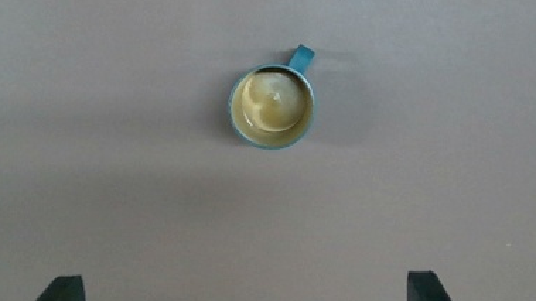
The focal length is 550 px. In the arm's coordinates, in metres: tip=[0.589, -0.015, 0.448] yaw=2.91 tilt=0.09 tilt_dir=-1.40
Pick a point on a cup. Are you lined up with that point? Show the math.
Cup: at (272, 99)
Spot straight below the gripper: (284, 123)
Offset right in the picture ≈ -0.012 m
Offset up in the picture ≈ 0.027 m
Picture right, in the arm's axes = (cos(yaw), sin(yaw)) = (cos(2.91), sin(2.91)) = (-0.973, 0.230)
Picture up, in the arm's axes = (-sin(yaw), cos(yaw)) = (-0.230, -0.973)
Move = offset right × picture right + offset up × picture up = -0.012 × (-0.973, 0.230) + 0.027 × (-0.230, -0.973) = (0.005, -0.029) m
Target = tip + move = (0.589, -0.015) + (0.005, -0.029) = (0.594, -0.044) m
Distance to move = √(0.005² + (-0.029)²) = 0.029 m
Lined up (within 0.02 m)? 0.029 ≥ 0.02, so no
